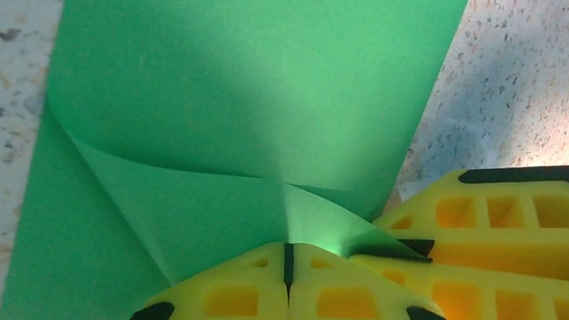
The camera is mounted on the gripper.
- How far above or below the gripper's pointing line is the green sheet at <252, 47> in the wrist camera image in metres?
- 0.054 metres up
- Relative to the gripper, how far over to the left or right is the green sheet at <252, 47> in metres?
- 0.008 metres to the left
